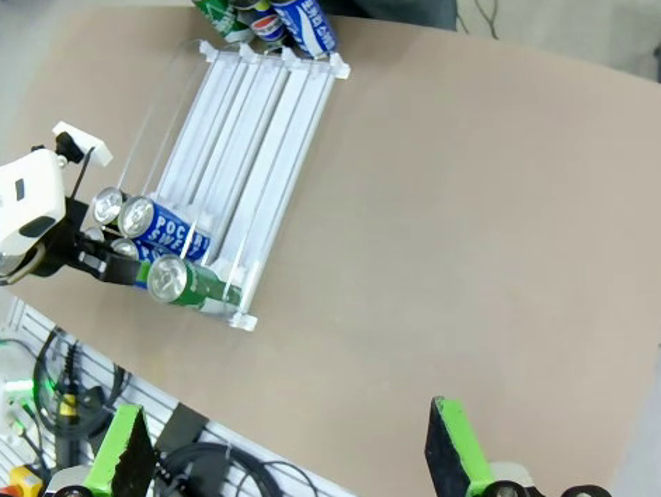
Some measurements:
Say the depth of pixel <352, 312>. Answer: Roughly 60.2 centimetres.
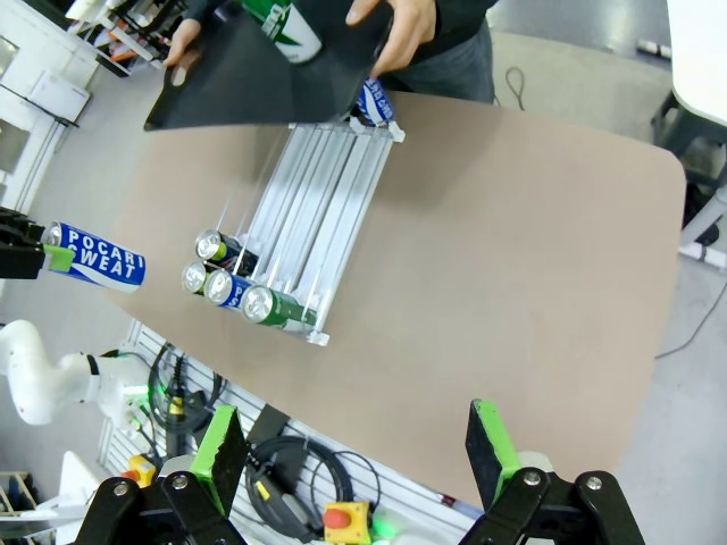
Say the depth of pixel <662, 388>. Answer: Roughly 112.5 centimetres.
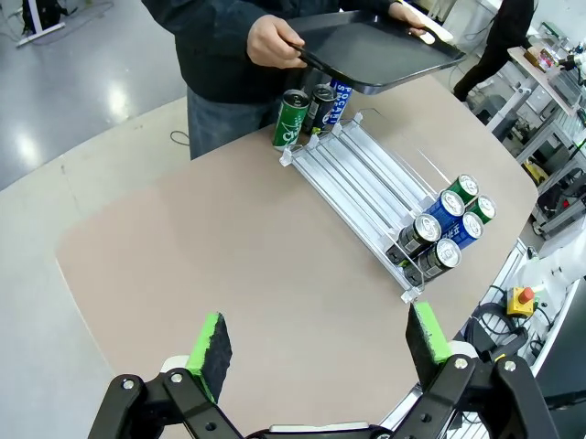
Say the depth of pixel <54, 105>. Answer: Roughly 163.5 centimetres.
